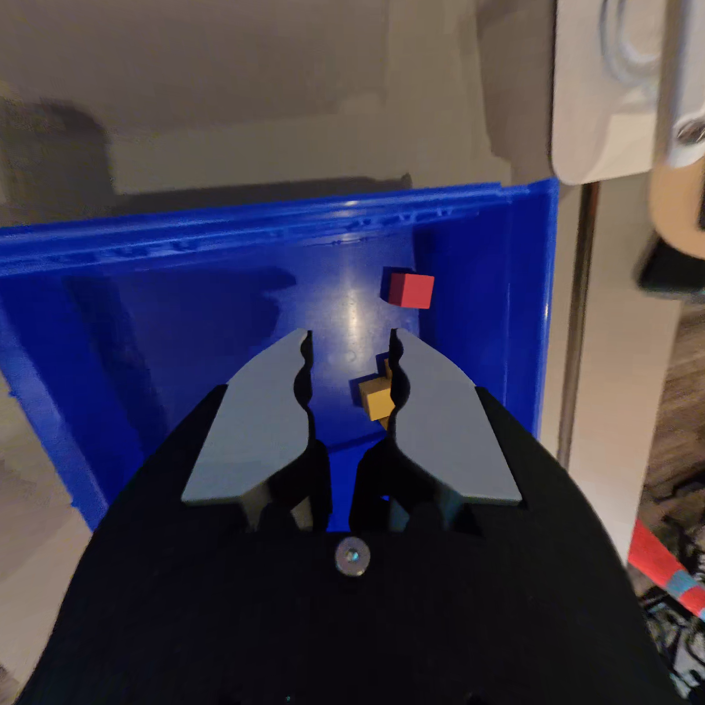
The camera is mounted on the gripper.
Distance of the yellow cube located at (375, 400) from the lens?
24.5 centimetres

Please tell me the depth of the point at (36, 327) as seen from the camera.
15.9 centimetres

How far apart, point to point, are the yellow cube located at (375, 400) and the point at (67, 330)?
21.1 centimetres

